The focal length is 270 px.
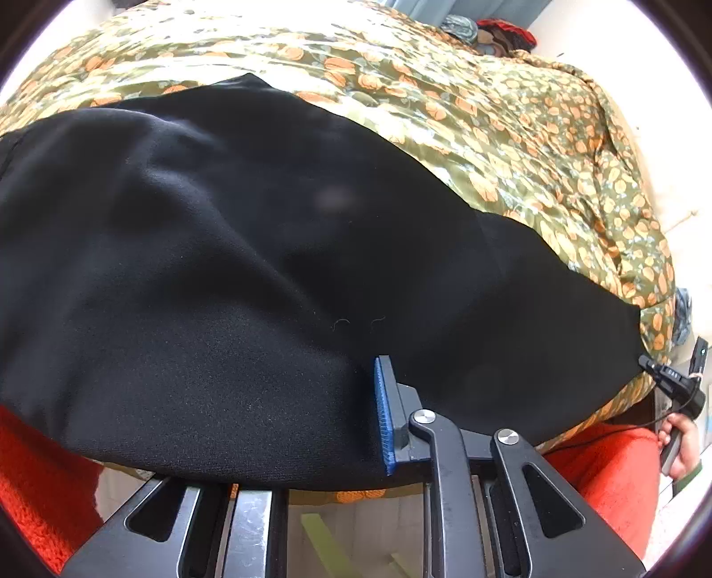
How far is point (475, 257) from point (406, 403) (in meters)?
0.126

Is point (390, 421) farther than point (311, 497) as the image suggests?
No

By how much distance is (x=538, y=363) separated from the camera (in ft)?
0.554

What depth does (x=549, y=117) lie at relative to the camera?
0.615 m

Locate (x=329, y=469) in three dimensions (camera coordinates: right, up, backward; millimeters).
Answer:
(-7, -56, -76)

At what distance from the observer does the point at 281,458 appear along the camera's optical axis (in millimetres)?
68

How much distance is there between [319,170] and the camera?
14.9 cm

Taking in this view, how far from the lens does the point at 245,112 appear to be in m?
0.140

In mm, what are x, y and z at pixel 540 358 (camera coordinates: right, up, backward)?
(145, -49, -172)

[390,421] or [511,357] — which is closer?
[390,421]

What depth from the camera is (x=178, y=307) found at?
8.4 cm

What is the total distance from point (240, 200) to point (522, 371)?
20.6cm

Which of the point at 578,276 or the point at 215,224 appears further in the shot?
the point at 578,276

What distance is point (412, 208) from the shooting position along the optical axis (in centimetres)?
16.6

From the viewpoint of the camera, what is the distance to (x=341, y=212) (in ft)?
0.477

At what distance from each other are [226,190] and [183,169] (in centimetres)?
2.7

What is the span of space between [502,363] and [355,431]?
11.6 centimetres
